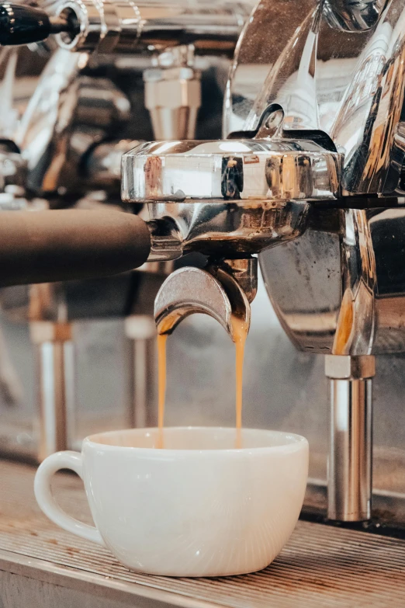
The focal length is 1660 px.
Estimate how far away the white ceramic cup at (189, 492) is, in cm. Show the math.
Edges: (36, 501), (304, 501)
Actual size ≈ 11.2 cm
Size in pixels = 304 - 36 = 268 px
Depth = focal length × actual size / size in pixels = 1660 × 11.2 / 268 = 69.4 cm
